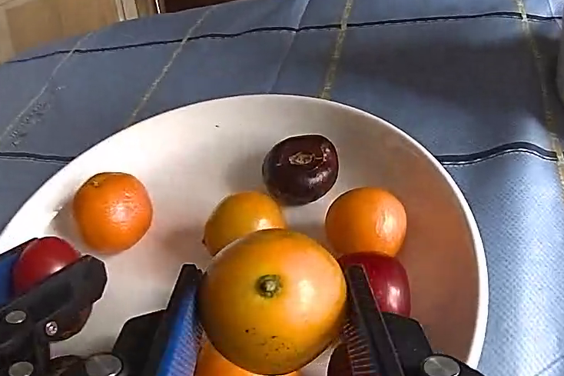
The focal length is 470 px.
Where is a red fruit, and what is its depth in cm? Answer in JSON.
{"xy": [388, 278], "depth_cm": 16.9}
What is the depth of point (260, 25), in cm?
43.3
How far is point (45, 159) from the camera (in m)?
0.363
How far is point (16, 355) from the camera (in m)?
0.110
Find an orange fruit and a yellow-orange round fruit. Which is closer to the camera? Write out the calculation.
Orange fruit: at (111, 209), depth: about 23.6 cm
Yellow-orange round fruit: at (273, 288), depth: about 9.8 cm
Depths: 9.8 < 23.6
Closer to the camera: yellow-orange round fruit
